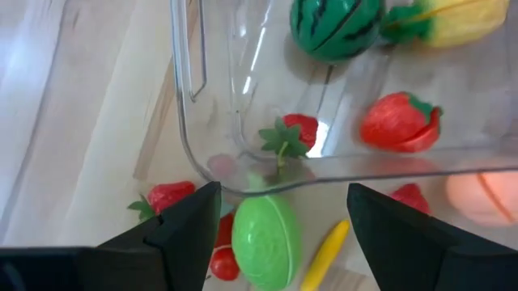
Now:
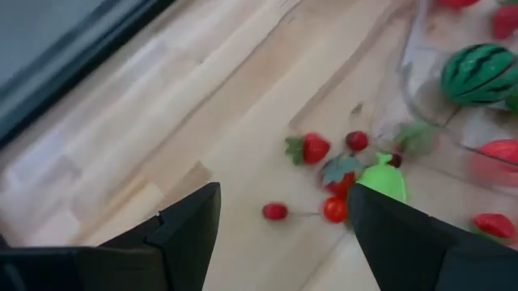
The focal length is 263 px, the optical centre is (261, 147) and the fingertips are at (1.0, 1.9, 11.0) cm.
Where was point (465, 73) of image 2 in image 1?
[311, 15]
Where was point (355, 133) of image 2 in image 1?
[214, 159]
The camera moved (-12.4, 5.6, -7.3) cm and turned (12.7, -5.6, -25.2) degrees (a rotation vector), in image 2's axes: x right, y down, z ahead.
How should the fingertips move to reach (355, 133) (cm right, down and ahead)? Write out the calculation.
Same point in image 1: (214, 159)
Lens distortion: small
With the camera's turn undone = (214, 159) rotated by (-12.7, 5.6, 25.2) degrees = (225, 200)
Shift in x = 225 − 355 = -130 px
Pixels from centre = 225 − 261 = -36 px
Depth = (focal length × move right − pixels from centre × move ahead) / shift = (263 × (-12.4) − (-36) × (-7.3)) / (-130) = (-3261.2 − 262.8) / (-130) = -3524 / (-130) = 27.1 cm
Right of the camera = (x − centre x) × depth / focal length = (355 − 261) × 27.1 / 263 = 9.7 cm
Down from the camera = (y − centre y) × depth / focal length = (133 − 147) × 27.1 / 263 = -1.4 cm
Offset = (right, down, depth) − fingertips = (9.7, -1.4, 27.1) − (1.0, 1.9, 11.0) = (8.7, -3.3, 16.1) cm
Between the fingers? no
